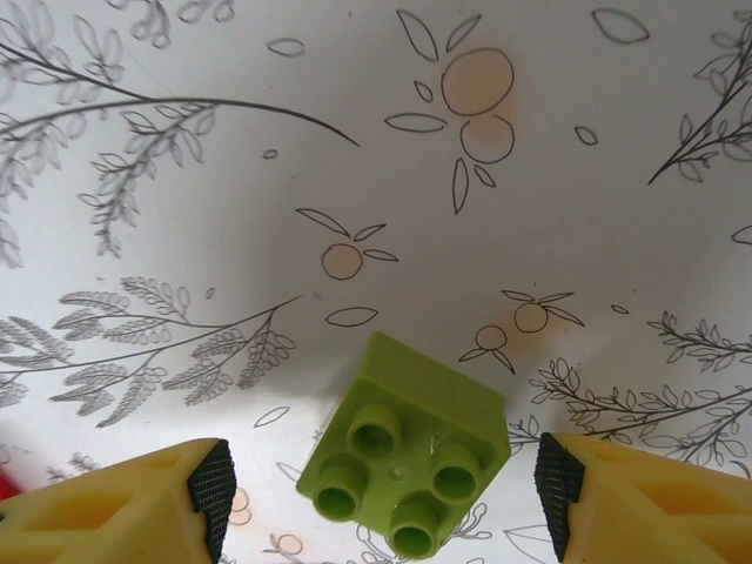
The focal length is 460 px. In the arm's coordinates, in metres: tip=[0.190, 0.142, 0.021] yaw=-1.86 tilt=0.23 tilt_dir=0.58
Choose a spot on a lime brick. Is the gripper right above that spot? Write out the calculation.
Lime brick: at (405, 458)
Going straight down, the gripper lands at: (385, 456)
Gap right in the picture ≈ 0.005 m
Gap up in the picture ≈ 0.005 m
Picture right, in the arm's axes = (cos(yaw), sin(yaw)) = (cos(-1.86), sin(-1.86)) = (-0.285, -0.958)
Picture up, in the arm's axes = (-sin(yaw), cos(yaw)) = (0.958, -0.285)
Move = gap right × picture right + gap up × picture up = 0.005 × (-0.285, -0.958) + 0.005 × (0.958, -0.285) = (0.003, -0.006) m
New position = tip + move = (0.190, 0.142) + (0.003, -0.006) = (0.193, 0.136) m
Distance to move = √(0.003² + (-0.006)²) = 0.007 m
Lined up (within 0.02 m)? 0.007 < 0.02, so yes
